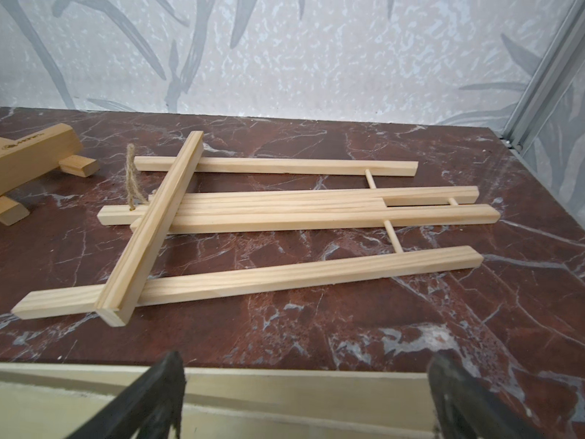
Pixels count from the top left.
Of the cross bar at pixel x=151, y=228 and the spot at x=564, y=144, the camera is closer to the cross bar at pixel x=151, y=228.
